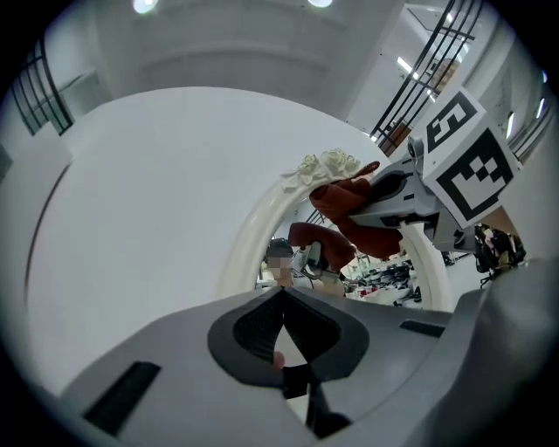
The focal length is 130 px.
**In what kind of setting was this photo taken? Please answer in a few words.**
An indoor space with white walls

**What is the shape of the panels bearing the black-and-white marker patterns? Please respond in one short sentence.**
The marker panels are square.

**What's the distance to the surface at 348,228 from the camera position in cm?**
17.4 cm

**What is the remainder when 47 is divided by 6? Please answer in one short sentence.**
The remainder is 5.

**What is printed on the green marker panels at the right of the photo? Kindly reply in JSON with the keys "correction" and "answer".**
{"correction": "The marker panels are white, not green.", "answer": "Black blocky patterns"}

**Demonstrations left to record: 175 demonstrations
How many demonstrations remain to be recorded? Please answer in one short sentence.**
There are 175 demonstrations left to record.

